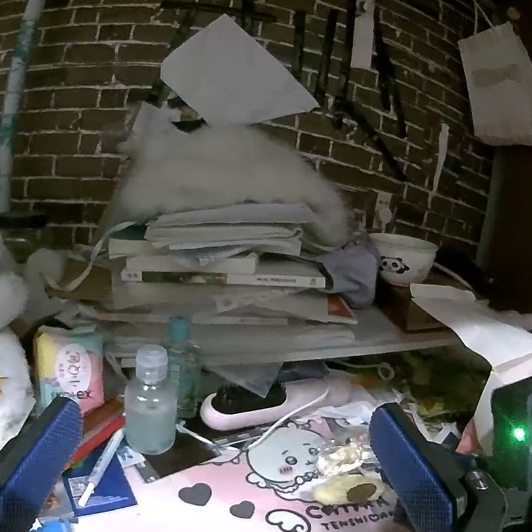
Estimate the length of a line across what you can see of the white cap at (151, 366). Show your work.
Actual size: about 3.3 cm
Endpoints: (151, 344), (151, 383)
Size in pixels = 383 - 344 = 39 px
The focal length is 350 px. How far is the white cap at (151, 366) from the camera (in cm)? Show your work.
Depth = focal length * actual size / size in pixels = 350 * 3.3 / 39 = 29.6 cm
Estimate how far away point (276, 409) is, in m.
0.363
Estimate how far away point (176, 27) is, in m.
0.532
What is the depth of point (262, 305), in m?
0.413
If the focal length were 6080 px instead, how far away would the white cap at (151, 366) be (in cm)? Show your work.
Depth = focal length * actual size / size in pixels = 6080 * 3.3 / 39 = 514.5 cm
